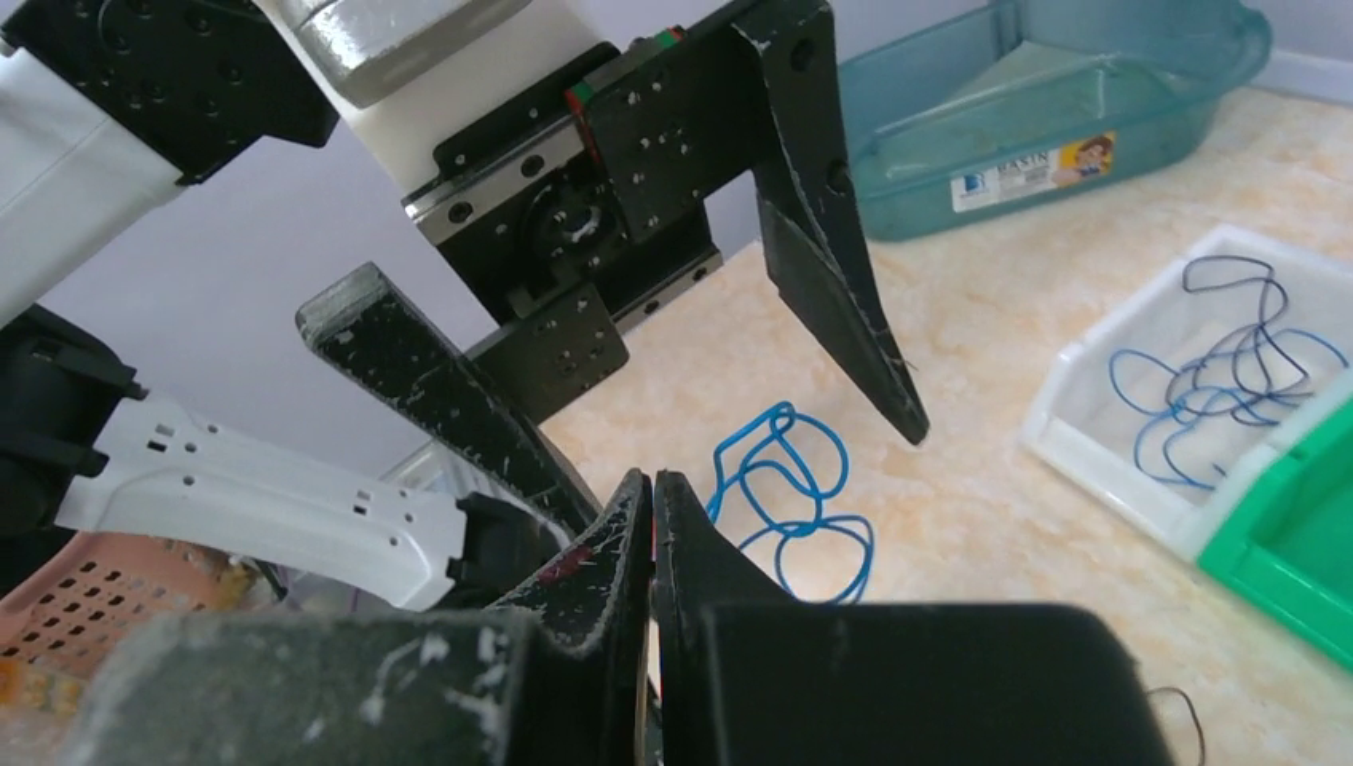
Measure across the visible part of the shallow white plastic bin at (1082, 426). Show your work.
Real size: about 12.2 cm
Edges: (1130, 299), (1286, 449)
Apparent size = sqrt((1286 - 1130)^2 + (449 - 299)^2) = 216 px
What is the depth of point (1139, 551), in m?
0.41
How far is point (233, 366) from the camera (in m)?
0.63
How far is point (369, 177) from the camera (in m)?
0.60
